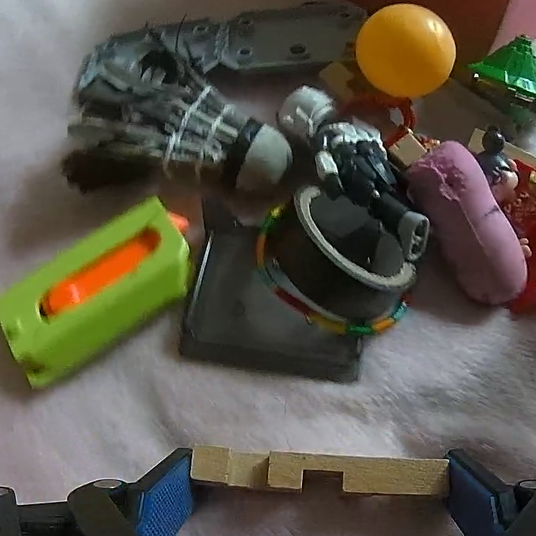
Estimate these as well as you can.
Prompt: Turn the image upside down: which of the dark tape roll at (325, 243) or the orange ball at (402, 49) would now appear lower?
Response: the orange ball

Prompt: Which direction of camera yaw, right or left, would bring the orange ball at (402, 49) closer to the middle of the image?
Response: right

